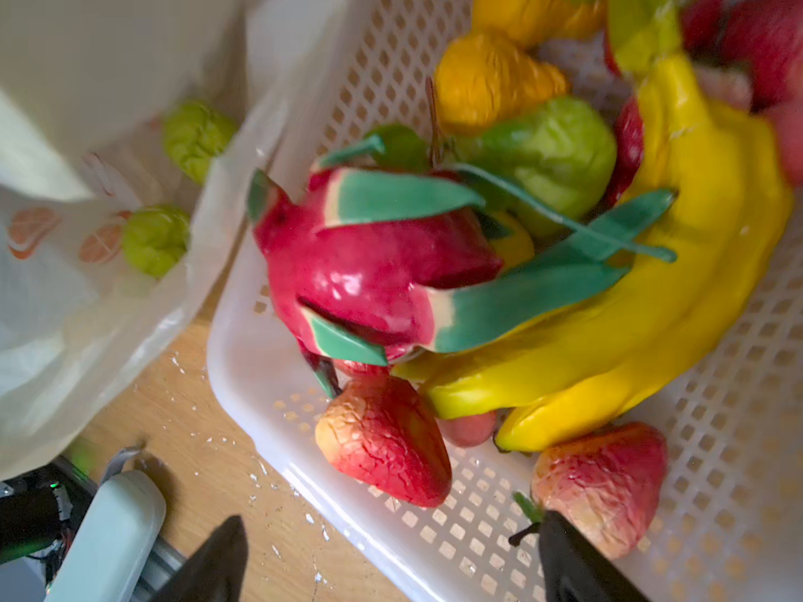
Drag the white basket at (777, 517) horizontally toward the nearest side edge of the frame. Which of its sides is at the front, left or right? Answer: right
Suppose the planner mirrors the frame horizontally. Which side, right or left, holds the white basket at (777, 517)? Answer: left
